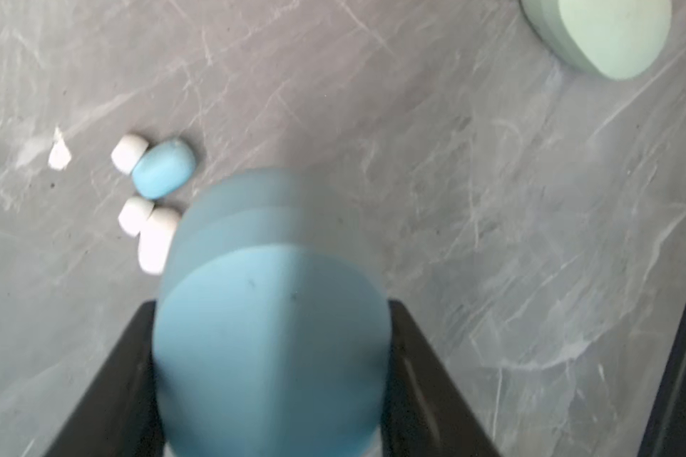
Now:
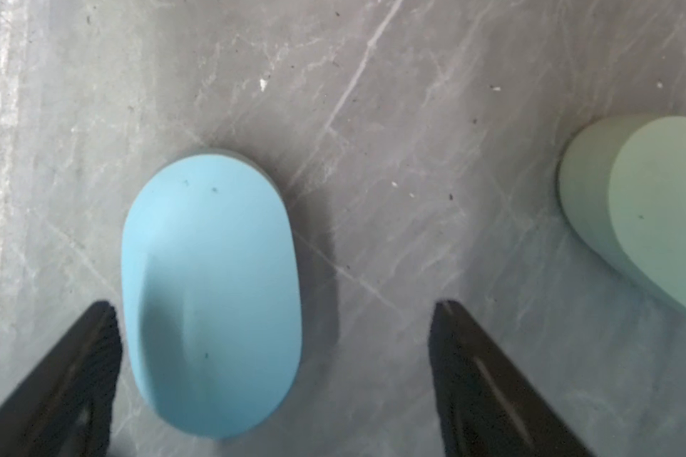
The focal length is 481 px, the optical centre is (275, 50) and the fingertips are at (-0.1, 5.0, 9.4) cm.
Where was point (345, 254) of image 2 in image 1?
[366, 13]
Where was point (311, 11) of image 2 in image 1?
out of view
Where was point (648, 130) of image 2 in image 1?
out of view
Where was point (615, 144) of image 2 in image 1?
out of view
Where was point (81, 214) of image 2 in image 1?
out of view
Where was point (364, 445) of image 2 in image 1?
[361, 143]
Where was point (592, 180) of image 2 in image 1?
out of view
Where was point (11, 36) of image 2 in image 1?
out of view
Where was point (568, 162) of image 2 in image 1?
out of view
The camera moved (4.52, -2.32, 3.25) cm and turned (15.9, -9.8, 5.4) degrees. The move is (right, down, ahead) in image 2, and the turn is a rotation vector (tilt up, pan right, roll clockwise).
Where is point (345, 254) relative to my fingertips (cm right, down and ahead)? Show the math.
Match in image 1: (366, 13)
Lens distortion: small, but non-square pixels can throw off triangulation
Estimated depth ≈ 13.7 cm
Right of the camera ≈ 2.0 cm
Down from the camera ≈ 5.4 cm
From the fingertips = (right, down, depth) - fingertips = (2.0, 5.4, 13.7) - (-0.1, 5.0, 9.4) = (2.1, 0.4, 4.3) cm
Is that point where the fingertips would close? no
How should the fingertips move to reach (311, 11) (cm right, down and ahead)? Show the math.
Match in image 1: out of view, so can't triangulate
Estimated depth ≈ 14.2 cm
Right of the camera = (x - centre x) * depth / focal length = (311 - 275) * 14.2 / 481 = 1.1 cm
Down from the camera = (y - centre y) * depth / focal length = (11 - 50) * 14.2 / 481 = -1.2 cm
From the fingertips = (right, down, depth) - fingertips = (1.1, -1.2, 14.2) - (-0.1, 5.0, 9.4) = (1.2, -6.2, 4.8) cm
Is that point where the fingertips would close? no
